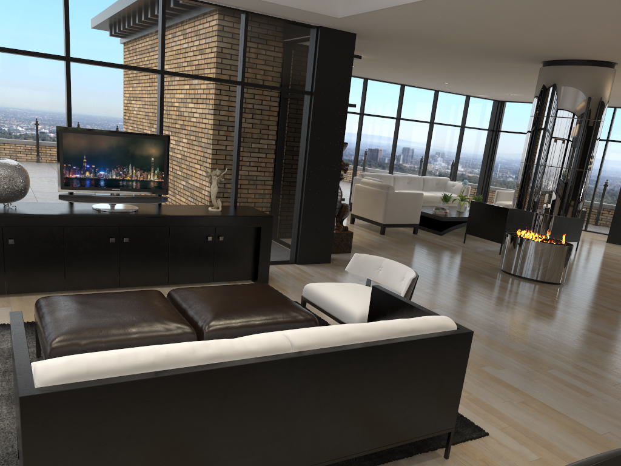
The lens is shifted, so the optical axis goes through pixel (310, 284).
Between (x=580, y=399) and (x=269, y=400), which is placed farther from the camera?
(x=580, y=399)

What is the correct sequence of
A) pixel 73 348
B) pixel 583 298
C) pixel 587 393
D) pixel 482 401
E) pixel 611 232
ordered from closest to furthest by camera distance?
pixel 73 348 → pixel 482 401 → pixel 587 393 → pixel 583 298 → pixel 611 232

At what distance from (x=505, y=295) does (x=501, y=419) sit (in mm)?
3166

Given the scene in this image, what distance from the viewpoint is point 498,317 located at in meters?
5.43

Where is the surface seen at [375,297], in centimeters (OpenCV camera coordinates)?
(40, 8, 333)

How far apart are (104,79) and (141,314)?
9.82 feet

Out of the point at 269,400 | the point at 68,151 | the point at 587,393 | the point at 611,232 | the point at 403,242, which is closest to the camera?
the point at 269,400

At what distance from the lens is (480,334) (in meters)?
4.89

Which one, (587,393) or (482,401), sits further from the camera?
(587,393)

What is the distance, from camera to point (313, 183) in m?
6.45

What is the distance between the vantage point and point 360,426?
250cm

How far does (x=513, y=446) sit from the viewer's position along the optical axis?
311cm

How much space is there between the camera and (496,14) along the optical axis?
4606 millimetres

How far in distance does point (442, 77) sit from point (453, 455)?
8.25 meters

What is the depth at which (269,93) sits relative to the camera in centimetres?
595

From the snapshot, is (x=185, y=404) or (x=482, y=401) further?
(x=482, y=401)

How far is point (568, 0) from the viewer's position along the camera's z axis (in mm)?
3961

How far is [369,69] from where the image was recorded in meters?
9.46

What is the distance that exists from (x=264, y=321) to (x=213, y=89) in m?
3.26

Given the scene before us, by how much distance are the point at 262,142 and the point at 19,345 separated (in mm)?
4474

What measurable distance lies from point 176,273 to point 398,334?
10.8 ft

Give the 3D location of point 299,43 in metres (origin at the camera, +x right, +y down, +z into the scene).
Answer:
(-0.12, -2.67, 5.96)

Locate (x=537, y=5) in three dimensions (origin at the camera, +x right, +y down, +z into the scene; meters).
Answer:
(1.76, -2.17, 4.16)
